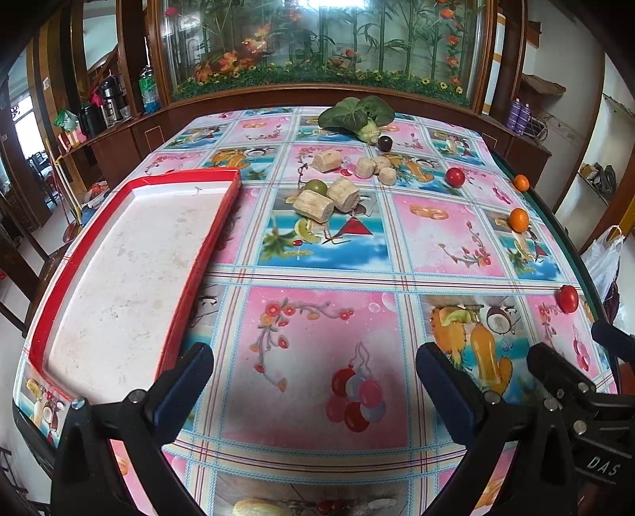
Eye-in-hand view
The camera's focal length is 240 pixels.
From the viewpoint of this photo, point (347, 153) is 0.358 m away.
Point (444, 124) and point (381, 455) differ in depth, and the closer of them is point (381, 455).
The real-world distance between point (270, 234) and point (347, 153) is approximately 0.218 m.
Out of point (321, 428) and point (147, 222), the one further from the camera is point (147, 222).
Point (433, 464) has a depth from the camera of 0.108 m.
